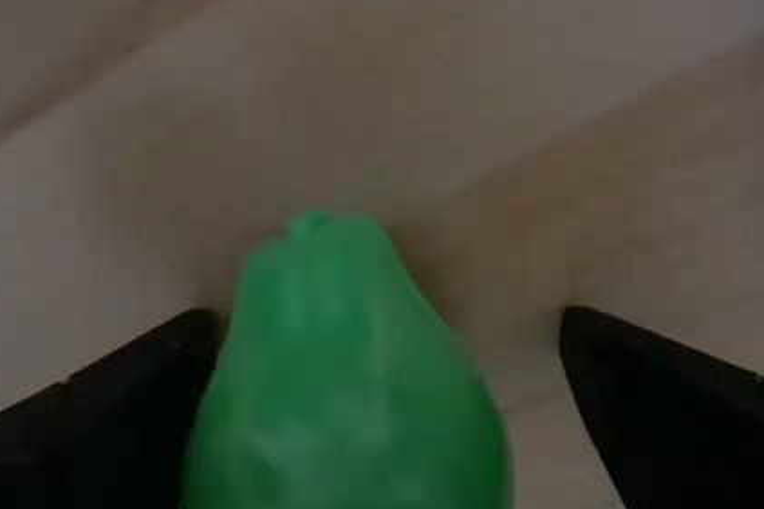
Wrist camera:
1. What's the sideways correction so the jaws line up with the light green pear-shaped toy at (344, 405)? I need it in mm. Leave out the unit. Positive means right.
-9
